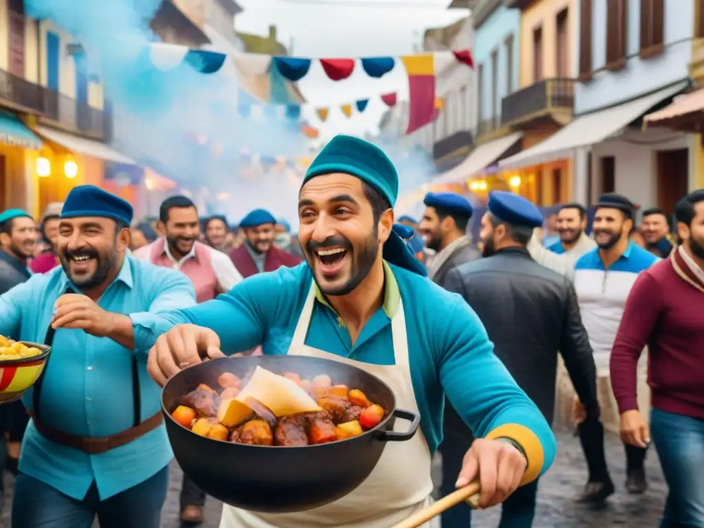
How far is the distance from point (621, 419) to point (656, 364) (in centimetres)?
32

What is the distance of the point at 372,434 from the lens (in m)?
1.53

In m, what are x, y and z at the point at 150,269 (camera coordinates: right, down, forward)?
(-0.88, 0.02, 3.32)

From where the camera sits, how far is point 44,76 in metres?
22.5

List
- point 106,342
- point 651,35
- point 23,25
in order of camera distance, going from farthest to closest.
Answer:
point 23,25 > point 651,35 > point 106,342

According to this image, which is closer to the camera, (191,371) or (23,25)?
(191,371)

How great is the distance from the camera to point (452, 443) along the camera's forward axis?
437cm

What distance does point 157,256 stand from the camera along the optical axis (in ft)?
19.8

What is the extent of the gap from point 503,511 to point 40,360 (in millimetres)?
2723

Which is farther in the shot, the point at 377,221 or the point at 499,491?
the point at 377,221

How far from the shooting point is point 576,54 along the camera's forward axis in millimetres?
20391

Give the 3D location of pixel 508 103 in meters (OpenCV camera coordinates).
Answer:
(4.91, -5.04, 23.98)

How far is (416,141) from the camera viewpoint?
5225 cm

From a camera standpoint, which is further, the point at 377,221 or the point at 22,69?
the point at 22,69

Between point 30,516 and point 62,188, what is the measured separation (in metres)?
21.5

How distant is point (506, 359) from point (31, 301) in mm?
2601

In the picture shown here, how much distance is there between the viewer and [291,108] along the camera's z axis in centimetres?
1720

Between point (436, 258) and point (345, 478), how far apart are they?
4293 millimetres

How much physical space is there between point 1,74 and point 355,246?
19201 mm

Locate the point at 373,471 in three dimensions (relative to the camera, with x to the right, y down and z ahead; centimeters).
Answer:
(6, 57, 209)

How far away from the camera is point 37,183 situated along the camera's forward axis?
70.3ft

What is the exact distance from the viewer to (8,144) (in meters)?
18.3

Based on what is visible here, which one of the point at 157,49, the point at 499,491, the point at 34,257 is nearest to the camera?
the point at 499,491
